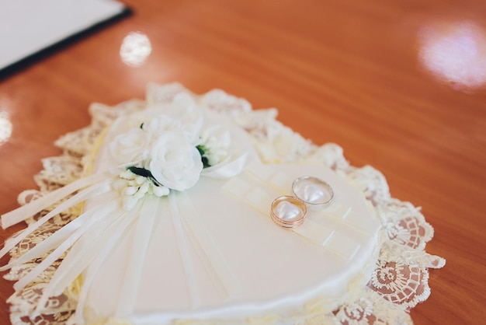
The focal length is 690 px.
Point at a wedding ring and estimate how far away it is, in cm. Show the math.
Location: (313, 190)
Edge pixels: (292, 183), (332, 197)
Size in the image = √((332 - 292)² + (197 - 183)²) = 42 px
True size ≈ 2.2 cm
Distance from the camera = focal length × true size / size in the image = 690 × 2.2 / 42 = 36.1 cm
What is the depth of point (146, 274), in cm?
32.7
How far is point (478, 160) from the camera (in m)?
0.41
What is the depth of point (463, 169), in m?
0.41
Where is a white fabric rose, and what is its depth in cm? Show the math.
Location: (175, 161)
Edge pixels: (163, 133), (187, 188)
Size in the image = √((187 - 163)² + (188 - 133)²) = 60 px
True size ≈ 3.1 cm
Distance from the camera = focal length × true size / size in the image = 690 × 3.1 / 60 = 35.6 cm
